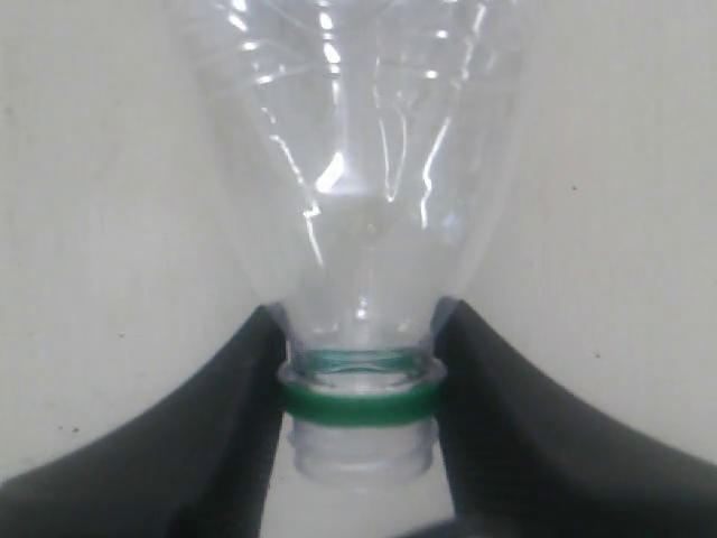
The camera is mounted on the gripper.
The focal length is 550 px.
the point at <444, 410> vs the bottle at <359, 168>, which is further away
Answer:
bottle at <359, 168>
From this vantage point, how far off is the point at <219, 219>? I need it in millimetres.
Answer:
139
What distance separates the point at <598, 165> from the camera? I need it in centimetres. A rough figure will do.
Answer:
14
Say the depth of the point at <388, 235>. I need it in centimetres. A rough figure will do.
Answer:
14
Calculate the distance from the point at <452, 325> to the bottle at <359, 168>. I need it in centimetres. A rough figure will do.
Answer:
5
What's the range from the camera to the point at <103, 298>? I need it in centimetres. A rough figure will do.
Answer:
14
